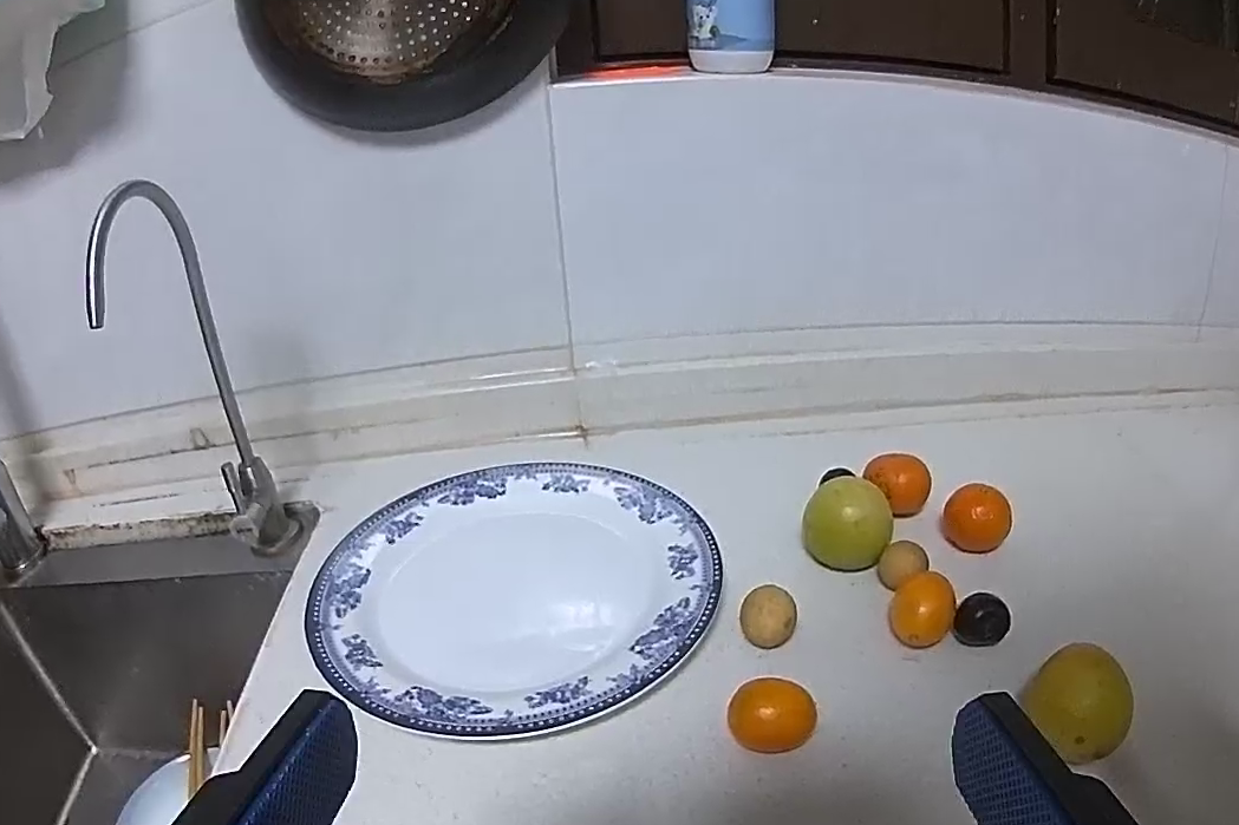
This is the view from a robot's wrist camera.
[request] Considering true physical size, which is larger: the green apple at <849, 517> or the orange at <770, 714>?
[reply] the green apple
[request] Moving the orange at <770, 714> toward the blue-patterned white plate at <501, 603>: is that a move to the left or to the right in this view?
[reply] left
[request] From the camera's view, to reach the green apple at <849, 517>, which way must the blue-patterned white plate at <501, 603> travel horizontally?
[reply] right
